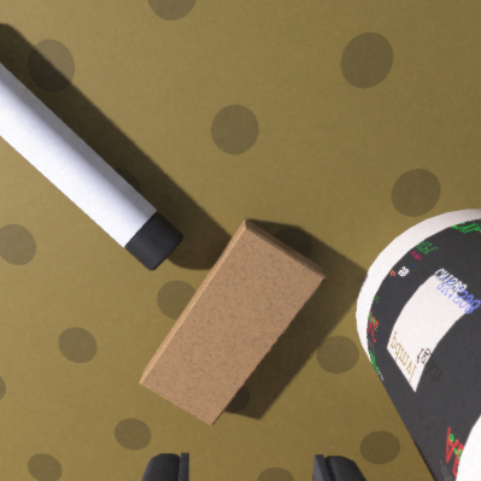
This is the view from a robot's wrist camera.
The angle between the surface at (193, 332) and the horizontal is 0°.
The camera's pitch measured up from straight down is 13°.
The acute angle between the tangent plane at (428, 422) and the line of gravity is 0°.
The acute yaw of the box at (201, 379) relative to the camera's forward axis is 31°.
